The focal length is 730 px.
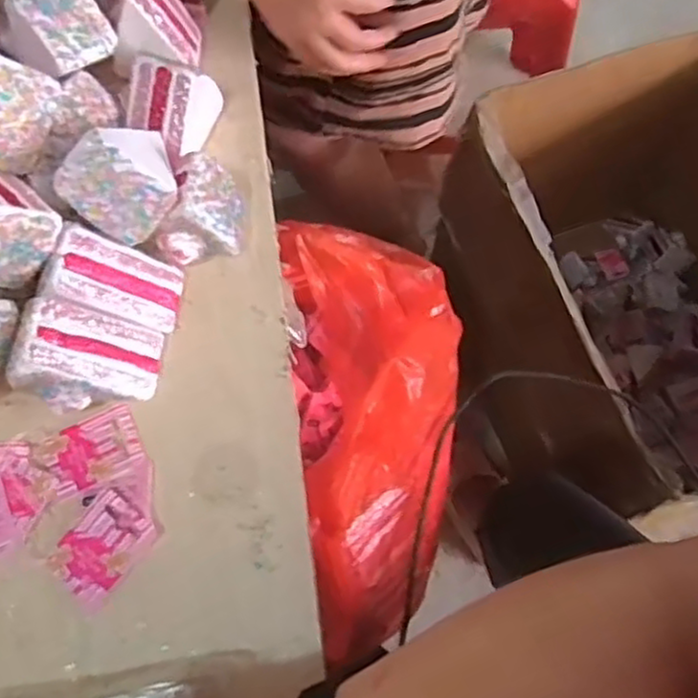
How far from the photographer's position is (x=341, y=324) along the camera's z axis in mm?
688

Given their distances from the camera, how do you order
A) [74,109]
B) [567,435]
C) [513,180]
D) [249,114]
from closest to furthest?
[74,109] < [249,114] < [513,180] < [567,435]

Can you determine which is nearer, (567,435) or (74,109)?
(74,109)

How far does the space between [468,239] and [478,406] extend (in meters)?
0.38

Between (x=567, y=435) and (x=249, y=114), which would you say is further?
(x=567, y=435)

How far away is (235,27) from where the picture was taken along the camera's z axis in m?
0.65

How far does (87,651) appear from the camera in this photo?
46.5 centimetres

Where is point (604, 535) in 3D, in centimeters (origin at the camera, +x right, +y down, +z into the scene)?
(26.0, 19.0, 74.6)

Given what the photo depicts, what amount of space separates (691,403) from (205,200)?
4.008ft

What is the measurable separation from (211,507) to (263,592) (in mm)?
66

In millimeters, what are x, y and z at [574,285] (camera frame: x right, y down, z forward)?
(458, -129, 1475)

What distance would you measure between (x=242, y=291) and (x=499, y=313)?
0.65 meters

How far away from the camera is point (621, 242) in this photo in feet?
5.28

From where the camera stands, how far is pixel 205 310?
544mm

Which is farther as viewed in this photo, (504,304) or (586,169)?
(586,169)

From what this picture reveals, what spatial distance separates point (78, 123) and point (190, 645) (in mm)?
375

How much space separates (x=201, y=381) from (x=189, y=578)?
0.13 m

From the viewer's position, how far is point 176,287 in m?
0.54

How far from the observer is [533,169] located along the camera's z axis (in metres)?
1.97

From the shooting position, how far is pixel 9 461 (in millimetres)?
499

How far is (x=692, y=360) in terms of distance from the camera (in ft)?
4.71

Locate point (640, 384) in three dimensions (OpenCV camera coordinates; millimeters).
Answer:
(572, 69, 1427)

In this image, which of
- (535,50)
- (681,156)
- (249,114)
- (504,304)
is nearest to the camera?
(249,114)
